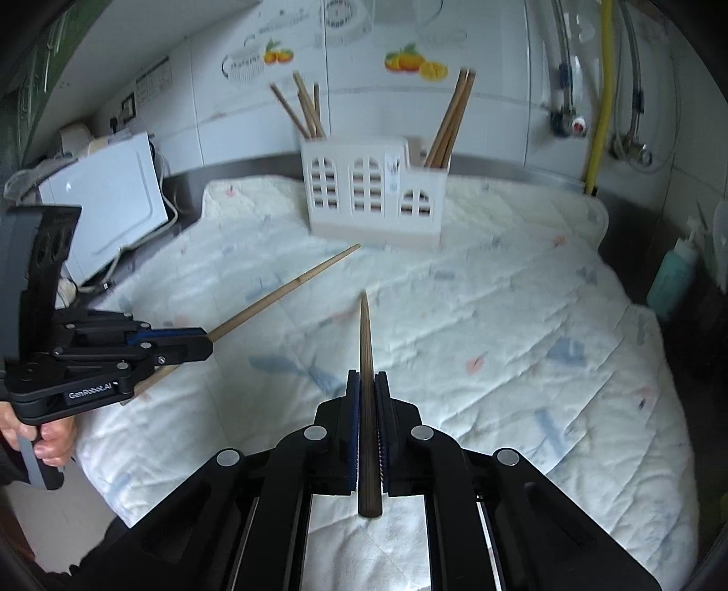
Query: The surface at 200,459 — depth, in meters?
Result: 0.15 m
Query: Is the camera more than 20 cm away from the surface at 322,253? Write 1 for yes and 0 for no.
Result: 1
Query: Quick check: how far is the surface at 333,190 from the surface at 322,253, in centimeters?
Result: 9 cm
